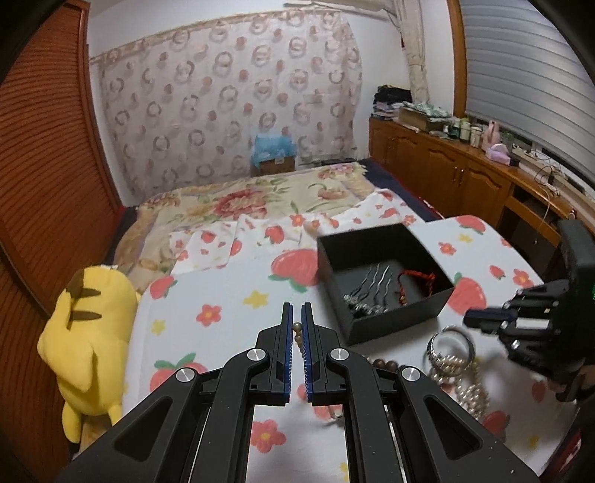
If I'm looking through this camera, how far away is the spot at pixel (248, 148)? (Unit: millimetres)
1852 millimetres

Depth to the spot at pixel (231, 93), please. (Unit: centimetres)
149.6 centimetres

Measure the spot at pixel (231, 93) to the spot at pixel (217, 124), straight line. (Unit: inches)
11.7 inches

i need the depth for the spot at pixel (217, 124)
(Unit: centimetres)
162.5 centimetres

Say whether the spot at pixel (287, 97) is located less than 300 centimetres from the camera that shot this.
Yes

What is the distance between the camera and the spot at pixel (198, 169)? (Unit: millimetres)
1810 millimetres

